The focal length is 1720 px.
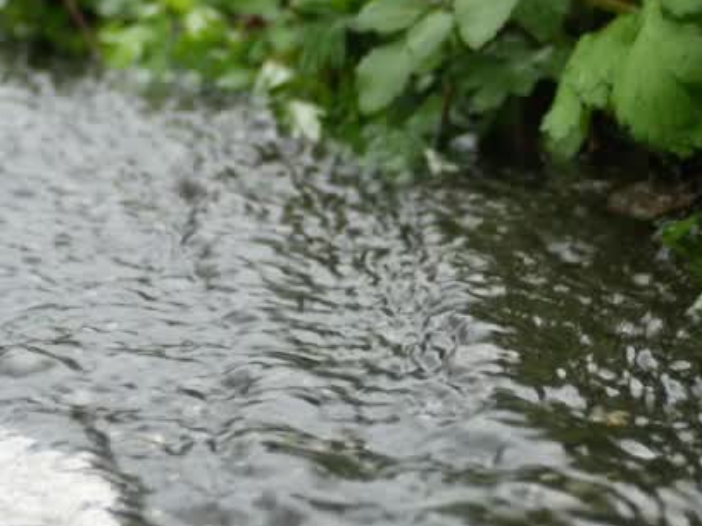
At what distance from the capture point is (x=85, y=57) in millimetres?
3992

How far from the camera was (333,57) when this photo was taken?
10.0 feet

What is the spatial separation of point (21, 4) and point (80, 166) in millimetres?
1485

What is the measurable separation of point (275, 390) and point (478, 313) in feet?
1.07

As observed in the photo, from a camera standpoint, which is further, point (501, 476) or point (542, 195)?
point (542, 195)

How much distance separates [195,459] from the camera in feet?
5.37

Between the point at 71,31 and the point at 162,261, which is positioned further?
the point at 71,31

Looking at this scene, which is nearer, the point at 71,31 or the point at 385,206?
the point at 385,206

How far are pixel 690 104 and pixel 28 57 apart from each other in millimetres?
2156

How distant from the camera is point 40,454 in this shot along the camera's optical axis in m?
1.66

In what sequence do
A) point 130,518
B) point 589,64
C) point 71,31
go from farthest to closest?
point 71,31 → point 589,64 → point 130,518

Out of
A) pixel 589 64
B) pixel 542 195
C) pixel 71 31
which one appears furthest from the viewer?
pixel 71 31

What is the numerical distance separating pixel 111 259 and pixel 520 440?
845 millimetres

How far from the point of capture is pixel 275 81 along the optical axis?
335cm

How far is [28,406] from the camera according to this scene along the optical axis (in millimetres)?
1788

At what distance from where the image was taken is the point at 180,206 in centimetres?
259

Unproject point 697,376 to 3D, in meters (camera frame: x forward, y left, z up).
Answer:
(1.79, -0.37, -0.12)

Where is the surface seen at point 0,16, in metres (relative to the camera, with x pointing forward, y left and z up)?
(4.30, 0.84, 0.60)

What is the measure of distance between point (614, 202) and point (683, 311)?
1.75 ft

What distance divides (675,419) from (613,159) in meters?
1.15

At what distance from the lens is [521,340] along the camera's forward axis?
1915 millimetres

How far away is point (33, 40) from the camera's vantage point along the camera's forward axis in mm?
4200

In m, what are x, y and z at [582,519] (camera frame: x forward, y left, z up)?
(1.45, -0.20, -0.22)
